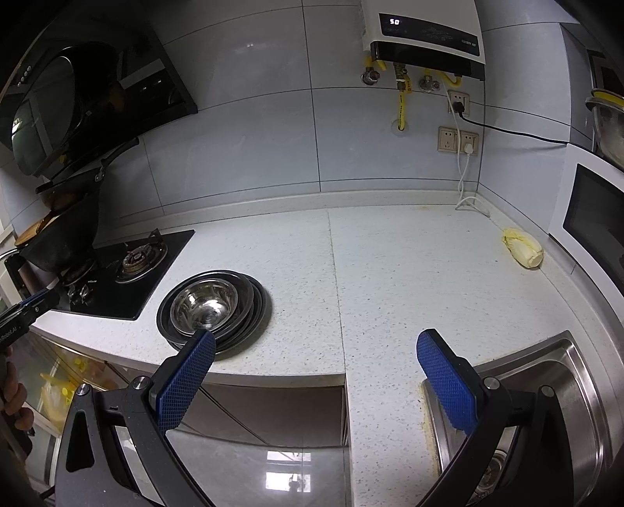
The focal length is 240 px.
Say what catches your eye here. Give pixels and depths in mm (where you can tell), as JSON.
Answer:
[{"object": "white microwave", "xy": [596, 218]}, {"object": "water heater", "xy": [424, 35]}, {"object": "bowls", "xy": [205, 304], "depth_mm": 450}, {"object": "steel sink", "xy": [580, 415]}, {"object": "yellow-white cabbage", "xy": [523, 247]}]

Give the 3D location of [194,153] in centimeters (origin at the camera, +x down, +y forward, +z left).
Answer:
(-34.7, 64.3, 37.6)

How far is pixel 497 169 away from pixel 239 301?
848 millimetres

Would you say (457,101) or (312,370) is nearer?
(312,370)

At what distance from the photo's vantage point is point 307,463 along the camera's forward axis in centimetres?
78.5

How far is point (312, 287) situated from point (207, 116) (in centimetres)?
58.5

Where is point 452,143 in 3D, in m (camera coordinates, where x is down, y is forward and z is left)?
(-0.393, 0.622, -0.462)

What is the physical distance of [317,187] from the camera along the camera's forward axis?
73.9cm

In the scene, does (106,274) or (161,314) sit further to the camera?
(106,274)

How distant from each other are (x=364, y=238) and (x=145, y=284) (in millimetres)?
606

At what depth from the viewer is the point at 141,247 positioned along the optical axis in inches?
25.23

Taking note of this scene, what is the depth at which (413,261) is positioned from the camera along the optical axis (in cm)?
52.3

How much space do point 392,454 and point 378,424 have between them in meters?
0.051

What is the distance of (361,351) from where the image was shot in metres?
0.364

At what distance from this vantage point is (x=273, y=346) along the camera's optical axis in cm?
38.6

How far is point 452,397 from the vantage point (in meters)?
0.070

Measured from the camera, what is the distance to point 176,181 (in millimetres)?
695

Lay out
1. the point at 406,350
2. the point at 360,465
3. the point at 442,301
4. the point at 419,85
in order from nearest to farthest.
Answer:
the point at 360,465
the point at 406,350
the point at 442,301
the point at 419,85
